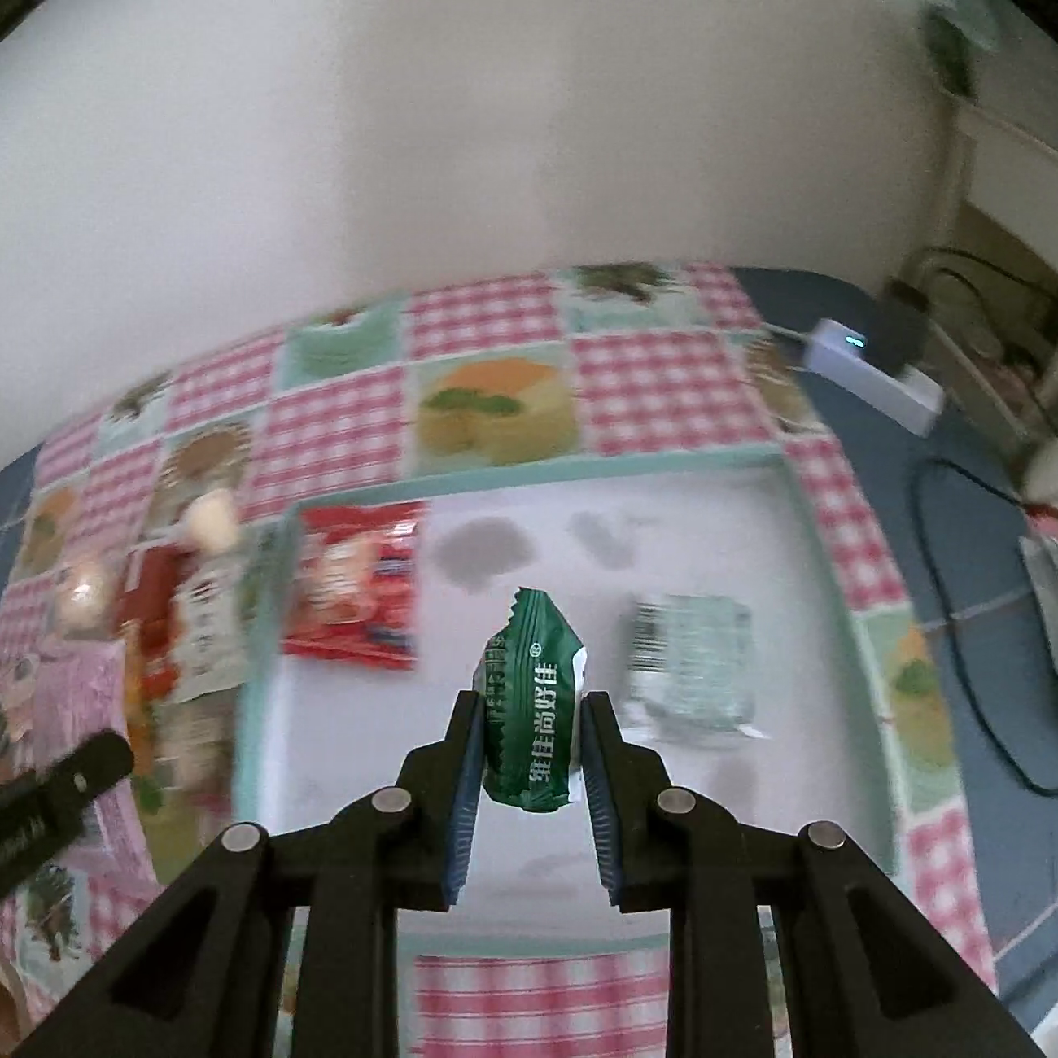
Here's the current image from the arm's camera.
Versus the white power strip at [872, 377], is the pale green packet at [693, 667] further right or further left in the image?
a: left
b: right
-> a
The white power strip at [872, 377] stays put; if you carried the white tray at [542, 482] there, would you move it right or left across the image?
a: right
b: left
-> a
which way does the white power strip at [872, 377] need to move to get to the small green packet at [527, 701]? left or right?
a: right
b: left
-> b
